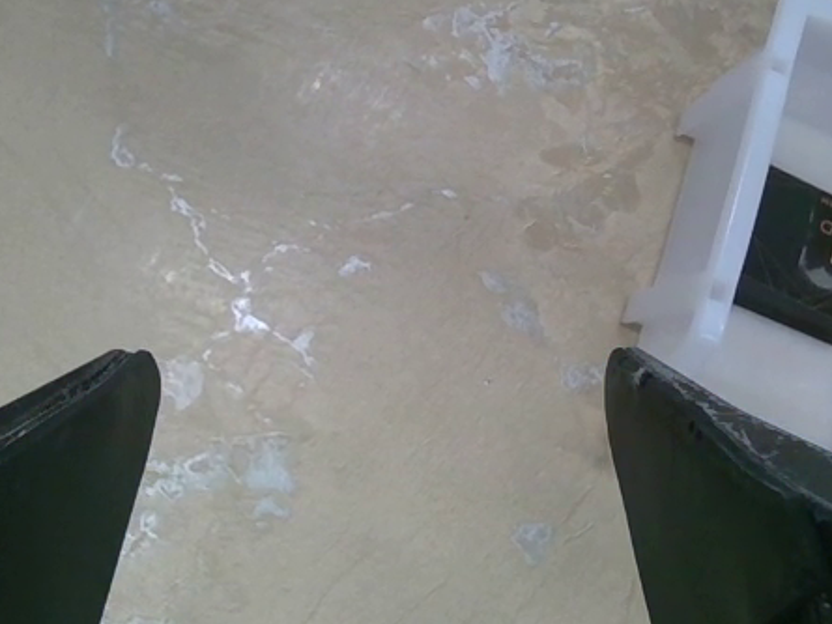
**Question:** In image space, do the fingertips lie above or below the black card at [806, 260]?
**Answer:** In the image, the fingertips are below the black card at [806, 260].

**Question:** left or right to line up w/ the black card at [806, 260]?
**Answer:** Hmm, right.

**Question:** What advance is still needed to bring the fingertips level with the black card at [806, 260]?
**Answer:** 15.0 centimetres forward.

